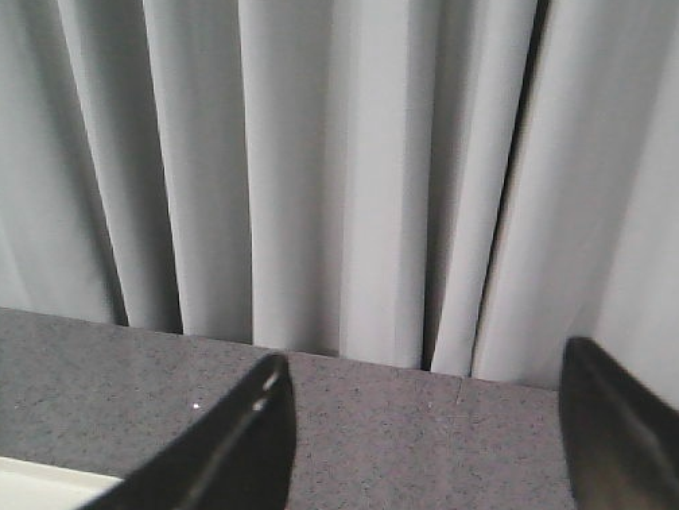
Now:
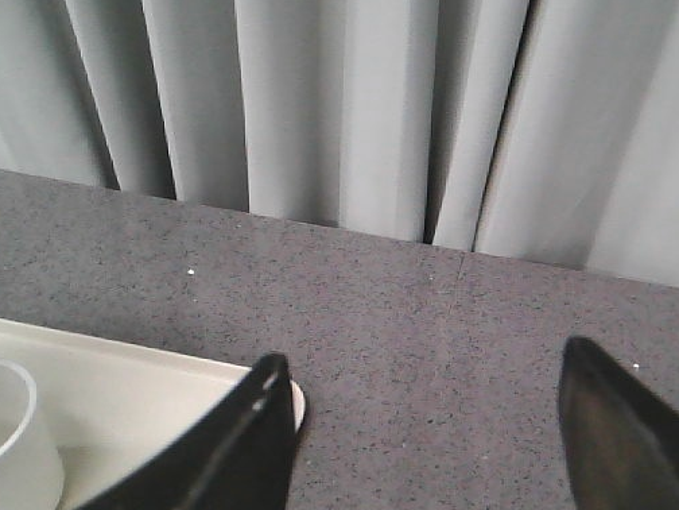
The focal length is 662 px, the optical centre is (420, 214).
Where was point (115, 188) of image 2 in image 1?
[124, 324]
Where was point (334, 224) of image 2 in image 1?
[335, 353]
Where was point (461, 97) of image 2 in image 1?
[452, 231]
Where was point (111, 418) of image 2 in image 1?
out of view
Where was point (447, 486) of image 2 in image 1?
out of view
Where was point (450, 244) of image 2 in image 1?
[448, 371]
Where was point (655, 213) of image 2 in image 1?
[642, 336]
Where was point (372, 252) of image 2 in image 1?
[372, 381]
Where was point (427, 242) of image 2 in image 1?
[425, 369]
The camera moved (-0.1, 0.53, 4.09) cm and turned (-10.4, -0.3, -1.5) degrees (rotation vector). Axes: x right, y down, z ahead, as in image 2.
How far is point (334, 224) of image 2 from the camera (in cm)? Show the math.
Same point in image 1: (335, 353)
Lens distortion: small
With the camera's turn undone = (335, 353) rotated by (10.4, 0.3, 1.5) degrees = (338, 229)
Parallax in y = 229 − 224 = 5 px, too small to triangulate
Depth by eye ≈ 71.6 cm
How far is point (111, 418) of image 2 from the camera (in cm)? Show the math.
Same point in image 1: out of view, so can't triangulate
Depth by eye ≈ 47.8 cm
